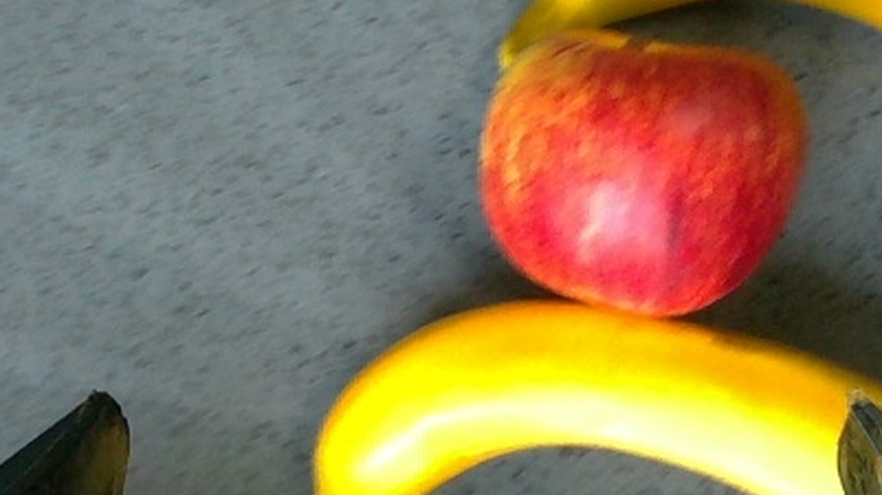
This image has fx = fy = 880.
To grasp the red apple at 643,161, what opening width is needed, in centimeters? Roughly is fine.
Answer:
Around 7 centimeters, I'd say.
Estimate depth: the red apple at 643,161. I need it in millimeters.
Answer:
Its depth is about 183 millimeters.
